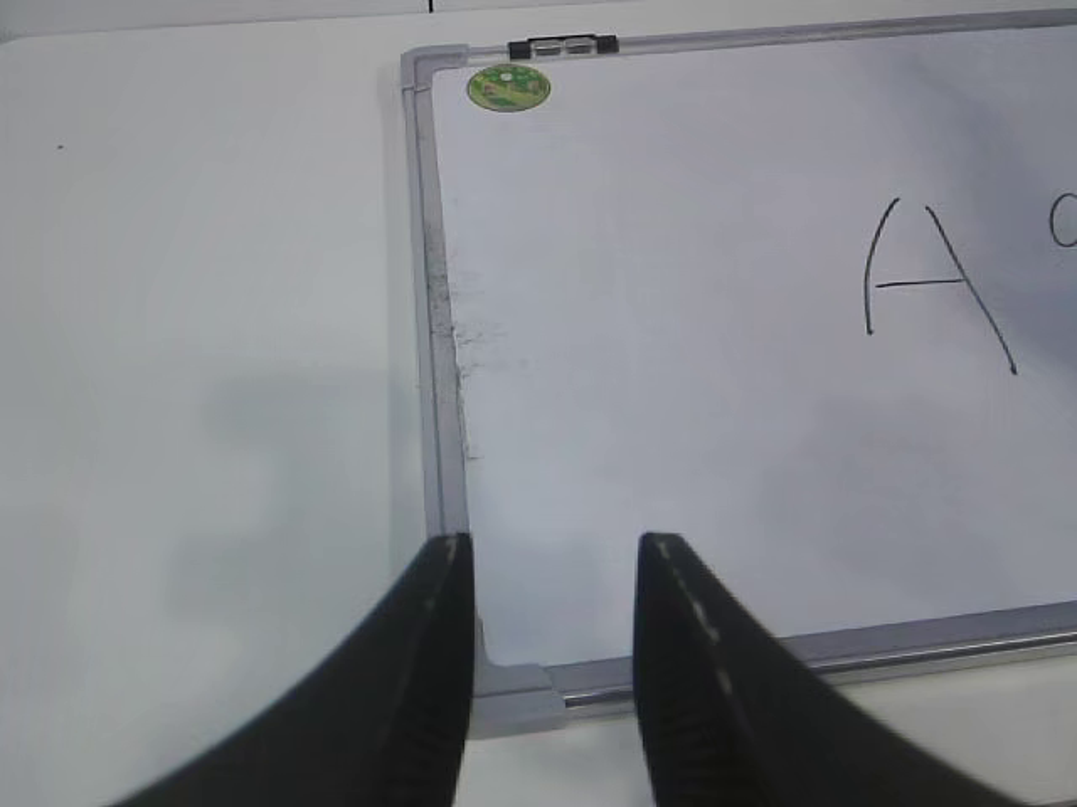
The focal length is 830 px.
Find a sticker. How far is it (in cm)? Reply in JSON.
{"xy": [507, 88], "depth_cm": 51.1}
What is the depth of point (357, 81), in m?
0.522
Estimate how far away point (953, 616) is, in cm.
30.7
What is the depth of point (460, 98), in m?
0.505
